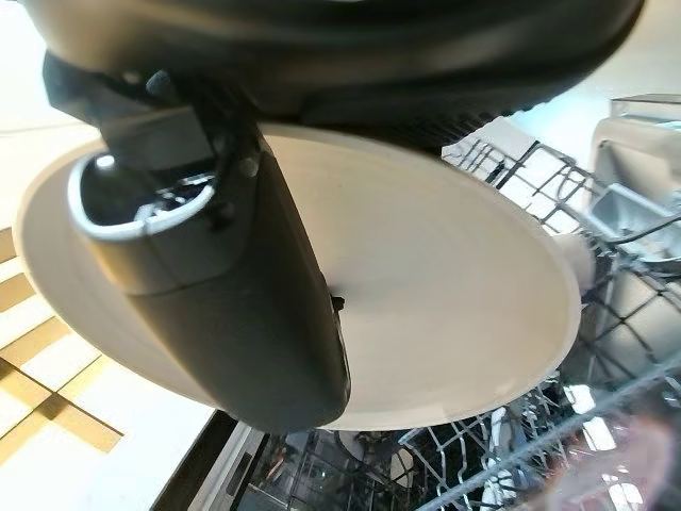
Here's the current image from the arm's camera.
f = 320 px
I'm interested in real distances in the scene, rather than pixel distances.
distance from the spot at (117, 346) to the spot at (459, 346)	187 mm
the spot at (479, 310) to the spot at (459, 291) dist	15 mm
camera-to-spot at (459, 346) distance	165 mm
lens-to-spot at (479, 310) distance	143 mm
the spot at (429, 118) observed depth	60 mm
